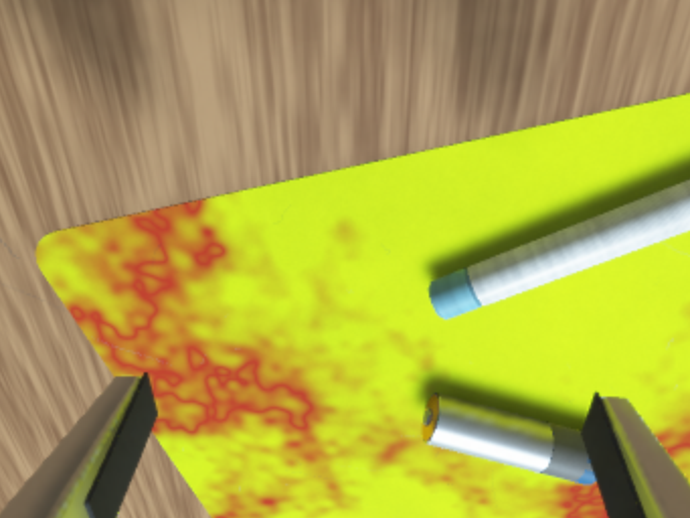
Is my end effector aligned on the battery near <506, 438> inside 4 cm?
Options: No | Yes
No
Tell me the sideways distance I'd have to cover to line up with the pen near <684, 207>.
Options: 6.5 cm to the left | 6.5 cm to the right
6.5 cm to the right
How much do the fingers need to go left or right to get in line with the point at <179, 49>?
Options: 4.1 cm to the left | 4.1 cm to the right
4.1 cm to the left
